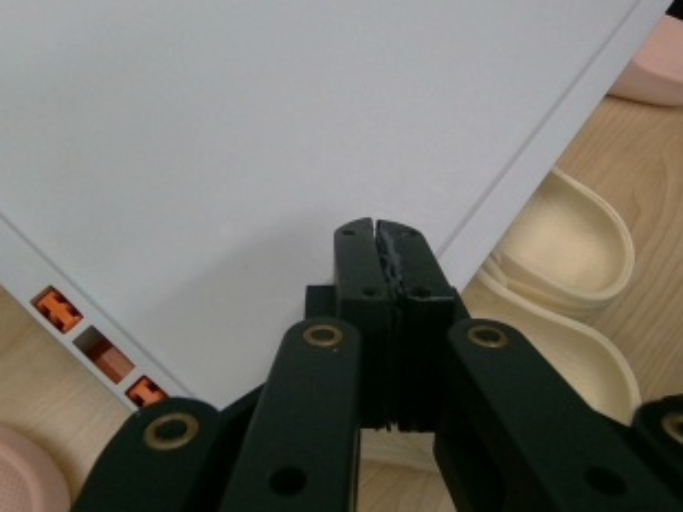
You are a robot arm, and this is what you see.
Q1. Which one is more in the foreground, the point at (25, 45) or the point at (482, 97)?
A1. The point at (25, 45).

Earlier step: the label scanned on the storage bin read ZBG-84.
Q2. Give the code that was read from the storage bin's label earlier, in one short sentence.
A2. The storage bin's label read ZBG-84.

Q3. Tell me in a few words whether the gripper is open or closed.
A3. The gripper is closed.

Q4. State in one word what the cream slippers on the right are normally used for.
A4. Footwear

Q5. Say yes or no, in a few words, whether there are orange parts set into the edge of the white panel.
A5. Yes, there are.

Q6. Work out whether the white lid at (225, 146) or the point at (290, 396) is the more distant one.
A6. The white lid at (225, 146).

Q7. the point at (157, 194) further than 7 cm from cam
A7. Yes.

